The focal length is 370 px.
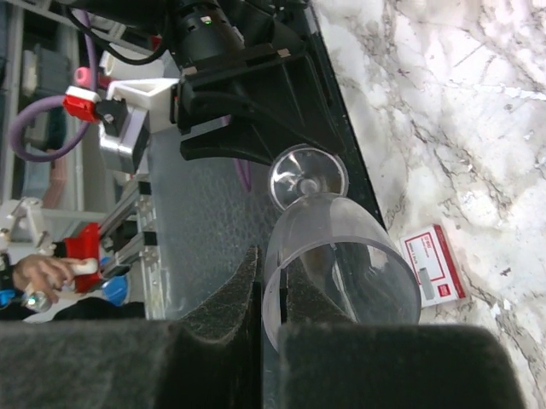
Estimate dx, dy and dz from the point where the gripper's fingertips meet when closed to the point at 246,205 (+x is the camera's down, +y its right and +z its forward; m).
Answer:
(-0.018, -0.042, 0.408)

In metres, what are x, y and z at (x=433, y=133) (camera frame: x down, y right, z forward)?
(-0.069, 0.155, 0.348)

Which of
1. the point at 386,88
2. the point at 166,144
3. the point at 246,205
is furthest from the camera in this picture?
the point at 166,144

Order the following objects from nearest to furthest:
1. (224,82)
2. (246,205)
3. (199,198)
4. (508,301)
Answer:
1. (224,82)
2. (508,301)
3. (246,205)
4. (199,198)

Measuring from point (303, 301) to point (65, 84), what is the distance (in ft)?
8.43

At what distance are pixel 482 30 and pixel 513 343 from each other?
271 millimetres

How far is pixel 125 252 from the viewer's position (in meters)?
0.83

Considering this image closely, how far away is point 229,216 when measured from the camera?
0.59m

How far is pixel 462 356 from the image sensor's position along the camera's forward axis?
0.03 meters

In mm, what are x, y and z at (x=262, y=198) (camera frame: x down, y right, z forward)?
(-8, -14, 529)

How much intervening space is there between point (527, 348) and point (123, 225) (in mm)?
845

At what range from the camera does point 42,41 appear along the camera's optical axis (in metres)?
2.26

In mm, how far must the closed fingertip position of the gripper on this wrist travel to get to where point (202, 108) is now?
144

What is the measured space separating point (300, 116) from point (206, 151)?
0.09 meters

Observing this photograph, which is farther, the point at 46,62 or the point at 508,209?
the point at 46,62

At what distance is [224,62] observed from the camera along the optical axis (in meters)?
0.26

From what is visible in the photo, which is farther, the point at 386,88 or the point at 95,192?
the point at 95,192

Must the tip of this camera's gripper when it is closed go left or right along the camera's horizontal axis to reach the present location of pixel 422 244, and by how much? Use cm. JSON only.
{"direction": "right", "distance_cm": 13.5}

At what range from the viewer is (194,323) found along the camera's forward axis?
7.7 cm

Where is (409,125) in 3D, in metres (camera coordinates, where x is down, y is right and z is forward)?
(-0.080, 0.139, 0.368)

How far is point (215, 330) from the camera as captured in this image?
7.1cm

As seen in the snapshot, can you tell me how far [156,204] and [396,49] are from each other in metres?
0.58

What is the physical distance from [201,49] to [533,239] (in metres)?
0.30

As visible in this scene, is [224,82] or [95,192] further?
[95,192]

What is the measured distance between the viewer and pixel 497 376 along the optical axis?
1.18 inches

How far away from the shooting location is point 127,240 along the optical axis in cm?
88.5

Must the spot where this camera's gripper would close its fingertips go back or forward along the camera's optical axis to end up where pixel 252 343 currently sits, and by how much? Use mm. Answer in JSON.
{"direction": "back", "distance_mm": 85}
